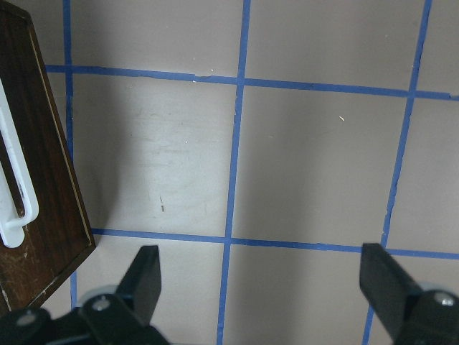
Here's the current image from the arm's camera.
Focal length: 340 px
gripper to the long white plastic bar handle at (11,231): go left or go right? Left
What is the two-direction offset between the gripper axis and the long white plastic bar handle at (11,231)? Left: 9.3 inches and down: 2.2 inches
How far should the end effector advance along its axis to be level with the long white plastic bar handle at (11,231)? Roughly 6.2 inches
